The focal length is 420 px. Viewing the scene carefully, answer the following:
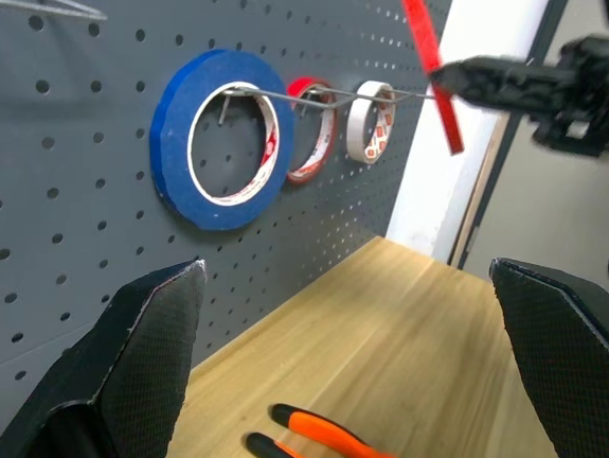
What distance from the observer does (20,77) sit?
0.177 m

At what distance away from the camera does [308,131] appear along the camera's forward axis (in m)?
0.384

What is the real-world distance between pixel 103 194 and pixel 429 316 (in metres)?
0.376

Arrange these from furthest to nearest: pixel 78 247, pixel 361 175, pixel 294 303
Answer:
pixel 361 175
pixel 294 303
pixel 78 247

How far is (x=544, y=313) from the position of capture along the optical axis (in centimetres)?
8.0

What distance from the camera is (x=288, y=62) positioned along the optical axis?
317mm

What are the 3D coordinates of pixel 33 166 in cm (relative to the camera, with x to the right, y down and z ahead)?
(-12.6, -2.9, 19.5)

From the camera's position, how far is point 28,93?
18.2 centimetres

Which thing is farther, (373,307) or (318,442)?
(373,307)

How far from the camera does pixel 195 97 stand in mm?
245

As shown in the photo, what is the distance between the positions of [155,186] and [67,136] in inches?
2.38

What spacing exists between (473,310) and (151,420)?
1.655ft

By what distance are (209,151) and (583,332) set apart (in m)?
0.245

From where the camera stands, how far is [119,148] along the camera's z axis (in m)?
0.227

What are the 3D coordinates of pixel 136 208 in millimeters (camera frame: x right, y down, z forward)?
(-100, -12, 251)

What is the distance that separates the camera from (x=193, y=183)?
0.265 m

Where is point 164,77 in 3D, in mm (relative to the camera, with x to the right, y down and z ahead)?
(-77, -84, 234)

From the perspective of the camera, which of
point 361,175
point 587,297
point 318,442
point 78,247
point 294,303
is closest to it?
point 587,297

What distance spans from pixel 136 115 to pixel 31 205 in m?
0.069

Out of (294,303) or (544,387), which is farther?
(294,303)

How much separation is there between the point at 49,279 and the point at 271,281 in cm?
24.8

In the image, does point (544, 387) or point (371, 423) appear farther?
point (371, 423)

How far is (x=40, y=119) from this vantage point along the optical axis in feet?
0.623
